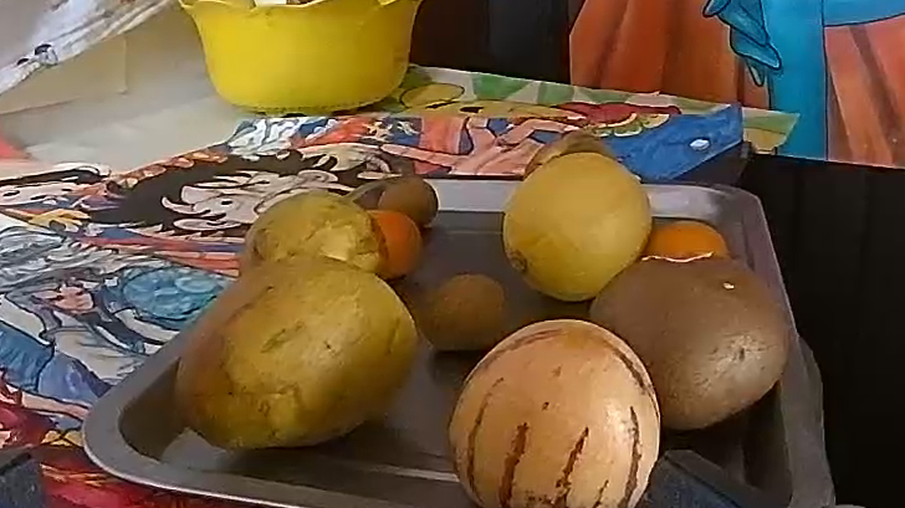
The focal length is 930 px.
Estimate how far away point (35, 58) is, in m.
0.67
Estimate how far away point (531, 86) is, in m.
0.82
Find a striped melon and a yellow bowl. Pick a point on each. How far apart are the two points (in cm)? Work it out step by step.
Striped melon: at (553, 435), depth ≈ 20.4 cm
Yellow bowl: at (332, 54), depth ≈ 72.0 cm
Gap in the image plane ≈ 19.6 cm
Depth gap = 72.0 - 20.4 = 51.6 cm
Total distance = √(gap in the image plane² + depth gap²) = √(19.6² + 51.6²) = 55.2 cm
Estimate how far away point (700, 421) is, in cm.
24.4
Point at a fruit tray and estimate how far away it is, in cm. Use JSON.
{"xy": [387, 475], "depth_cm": 24.9}
